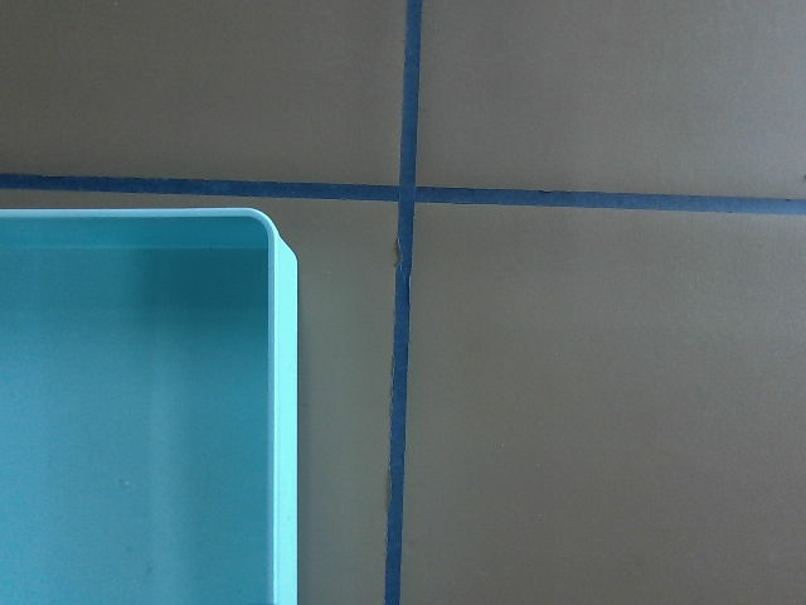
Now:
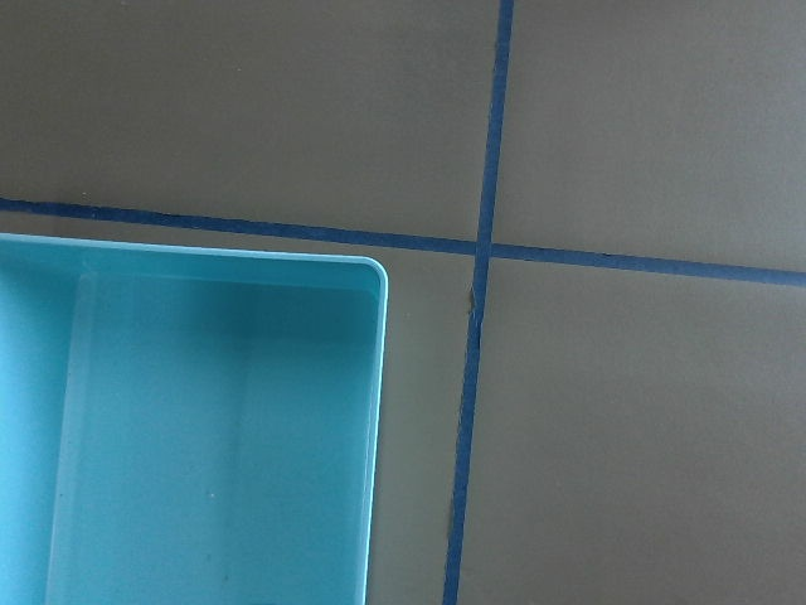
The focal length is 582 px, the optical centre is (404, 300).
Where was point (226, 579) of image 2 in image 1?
[149, 571]
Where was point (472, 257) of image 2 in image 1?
[395, 204]
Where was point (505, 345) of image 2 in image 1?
[437, 300]
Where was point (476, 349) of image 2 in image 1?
[406, 306]
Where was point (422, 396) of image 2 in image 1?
[349, 361]
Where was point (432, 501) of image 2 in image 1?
[367, 472]
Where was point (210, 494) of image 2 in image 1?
[124, 483]
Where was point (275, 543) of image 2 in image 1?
[199, 530]
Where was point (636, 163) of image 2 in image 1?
[573, 85]
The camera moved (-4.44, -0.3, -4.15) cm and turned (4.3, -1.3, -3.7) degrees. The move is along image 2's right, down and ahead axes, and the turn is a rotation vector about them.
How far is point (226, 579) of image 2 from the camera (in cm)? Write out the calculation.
In image 1: (149, 571)
Lens distortion: small
With the camera's turn undone = (149, 571) rotated by (-4.3, 1.3, 3.7) degrees = (137, 606)
Shift in x = 137 − 226 = -89 px
Pixels from centre = 137 − 404 = -267 px
Depth = (focal length × move right − pixels from centre × move ahead) / shift = (582 × (-4.44) − (-267) × (-4.15)) / (-89) = (-2584.08 − 1108.05) / (-89) = -3692.13 / (-89) = 41.5 cm
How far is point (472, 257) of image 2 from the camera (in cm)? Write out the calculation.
In image 1: (395, 204)
Lens distortion: small
With the camera's turn undone = (395, 204) rotated by (-4.3, 1.3, 3.7) degrees = (413, 248)
Shift in x = 413 − 472 = -59 px
Pixels from centre = 413 − 404 = 9 px
Depth = (focal length × move right − pixels from centre × move ahead) / shift = (582 × (-4.44) − 9 × (-4.15)) / (-59) = (-2584.08 − (-37.35)) / (-59) = -2546.73 / (-59) = 43.2 cm
